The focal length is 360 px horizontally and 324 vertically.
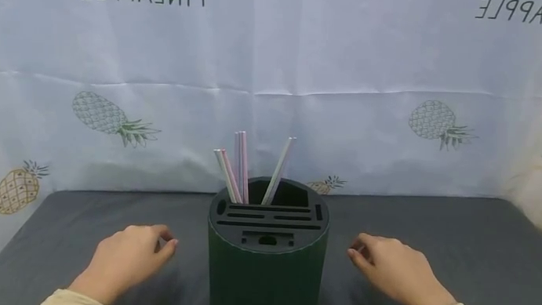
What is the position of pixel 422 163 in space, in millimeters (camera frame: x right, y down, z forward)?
(321, 25, 765)

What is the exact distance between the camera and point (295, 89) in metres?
0.595

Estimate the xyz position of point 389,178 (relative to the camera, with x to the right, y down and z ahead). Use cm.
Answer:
(25.5, 6.1, 77.9)

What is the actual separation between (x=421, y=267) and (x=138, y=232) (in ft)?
1.202

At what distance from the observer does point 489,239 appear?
0.705 metres

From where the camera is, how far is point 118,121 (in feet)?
2.116

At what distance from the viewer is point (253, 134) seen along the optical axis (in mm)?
639

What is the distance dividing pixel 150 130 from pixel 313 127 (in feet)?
0.988

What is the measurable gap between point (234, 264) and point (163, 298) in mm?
175

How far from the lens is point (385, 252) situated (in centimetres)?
47.8

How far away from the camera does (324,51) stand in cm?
57.1

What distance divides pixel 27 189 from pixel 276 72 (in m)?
0.596

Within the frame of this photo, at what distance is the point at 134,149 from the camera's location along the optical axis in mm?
683

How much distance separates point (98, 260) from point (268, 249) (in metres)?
0.207

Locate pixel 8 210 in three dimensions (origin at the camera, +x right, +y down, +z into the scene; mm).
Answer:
(-537, 132, 744)

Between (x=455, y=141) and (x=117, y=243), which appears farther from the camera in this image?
(x=455, y=141)

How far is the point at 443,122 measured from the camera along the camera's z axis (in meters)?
0.701

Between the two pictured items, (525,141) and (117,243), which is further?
(525,141)

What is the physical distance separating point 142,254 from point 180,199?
0.308 metres

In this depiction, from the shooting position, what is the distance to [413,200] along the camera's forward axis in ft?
2.706
